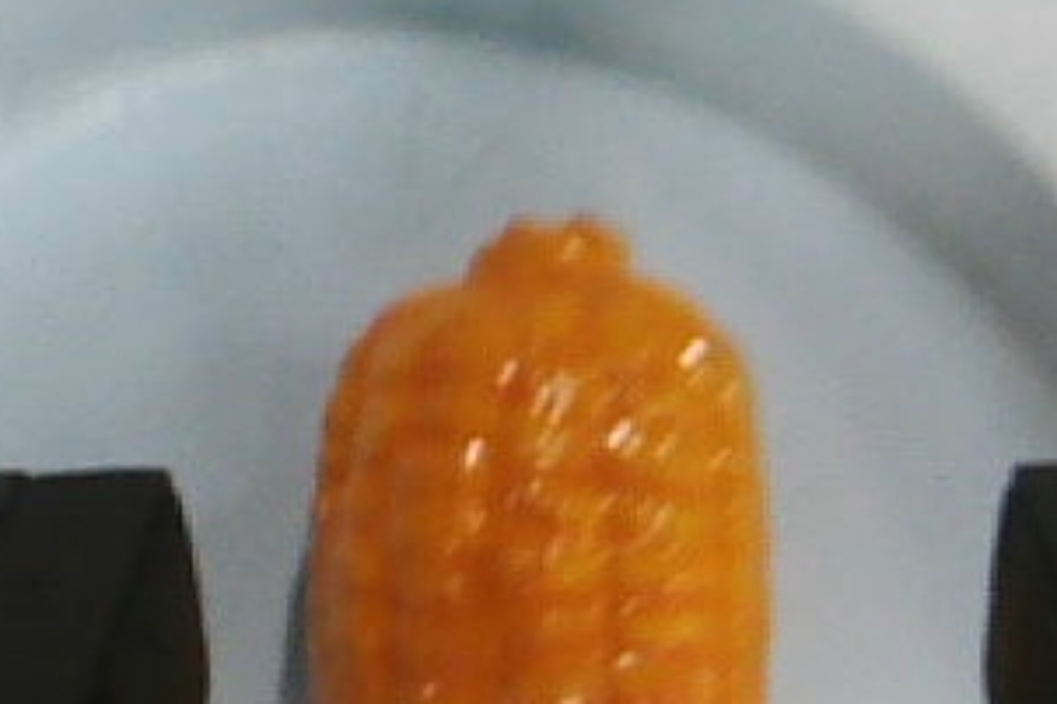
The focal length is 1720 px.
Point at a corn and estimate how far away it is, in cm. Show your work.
Location: (537, 579)
Edges: (313, 619), (768, 619)
Span in pixels = 768 - 313 = 455 px
Physical span ≈ 4.0 cm
Depth = focal length × physical span / span in pixels = 1720 × 4.0 / 455 = 15.1 cm
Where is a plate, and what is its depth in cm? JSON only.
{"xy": [92, 222], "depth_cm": 19.0}
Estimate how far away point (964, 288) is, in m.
0.19
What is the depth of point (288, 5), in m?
0.19
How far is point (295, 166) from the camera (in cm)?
19.3
